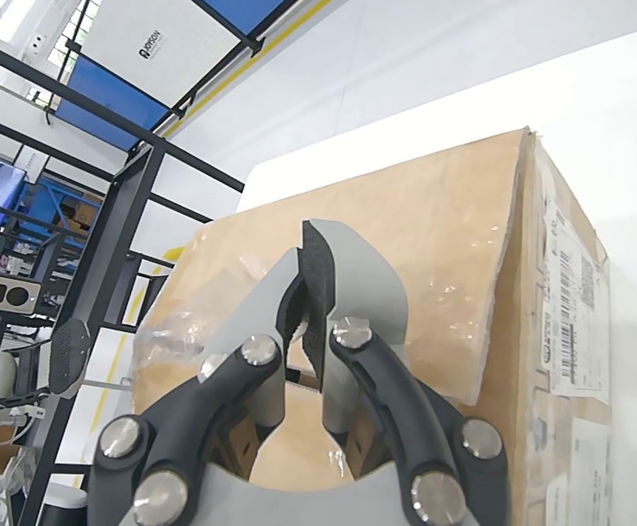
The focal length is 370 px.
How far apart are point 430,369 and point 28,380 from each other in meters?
0.306

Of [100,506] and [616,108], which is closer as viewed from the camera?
[100,506]

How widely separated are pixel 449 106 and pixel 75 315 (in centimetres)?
80.4

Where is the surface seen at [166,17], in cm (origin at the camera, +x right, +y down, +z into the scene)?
(-117.5, -186.0, 264.1)

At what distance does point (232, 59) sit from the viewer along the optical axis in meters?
2.961

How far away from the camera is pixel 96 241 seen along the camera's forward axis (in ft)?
2.963

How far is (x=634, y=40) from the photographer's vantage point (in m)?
0.273

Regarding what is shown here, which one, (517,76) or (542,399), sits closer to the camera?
(542,399)

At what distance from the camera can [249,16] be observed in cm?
258.9

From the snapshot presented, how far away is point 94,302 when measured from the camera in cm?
65.5

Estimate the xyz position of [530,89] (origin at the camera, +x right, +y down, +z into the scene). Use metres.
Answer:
(0.202, -0.163, 0.334)

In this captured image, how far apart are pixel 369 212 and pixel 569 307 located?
0.106m

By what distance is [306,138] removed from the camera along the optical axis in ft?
6.066

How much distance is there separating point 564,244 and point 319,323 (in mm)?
141

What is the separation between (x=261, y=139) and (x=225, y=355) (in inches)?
89.80

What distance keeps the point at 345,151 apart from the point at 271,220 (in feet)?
0.931

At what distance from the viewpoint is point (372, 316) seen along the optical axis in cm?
9.4

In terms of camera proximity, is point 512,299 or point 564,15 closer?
point 512,299

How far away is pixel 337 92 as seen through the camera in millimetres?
1783

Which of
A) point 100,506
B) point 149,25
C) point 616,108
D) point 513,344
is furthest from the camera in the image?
point 149,25

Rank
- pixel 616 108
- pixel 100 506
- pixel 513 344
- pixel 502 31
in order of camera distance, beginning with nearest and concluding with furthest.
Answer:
pixel 100 506 → pixel 513 344 → pixel 616 108 → pixel 502 31

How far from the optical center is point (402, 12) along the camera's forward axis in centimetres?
161.8

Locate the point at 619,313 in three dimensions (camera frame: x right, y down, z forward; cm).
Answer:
(19.9, 3.5, 24.4)
